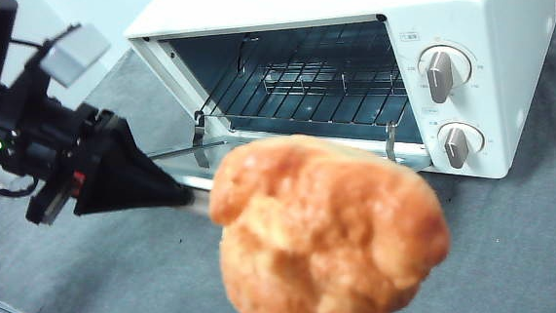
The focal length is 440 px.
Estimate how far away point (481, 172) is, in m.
0.383
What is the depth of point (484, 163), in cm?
37.1
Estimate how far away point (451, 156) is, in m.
0.354
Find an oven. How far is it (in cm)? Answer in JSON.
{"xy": [500, 30], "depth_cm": 28.4}
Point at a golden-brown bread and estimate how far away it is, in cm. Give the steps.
Position in the image: (324, 244)
Endpoints: (218, 167), (408, 302)
Size in the image = √((408 − 218)² + (302 − 167)²) = 233 px
Physical size ≈ 4.7 cm
Distance from the camera = focal length × physical size ÷ size in the image = 440 × 4.7 ÷ 233 = 8.9 cm
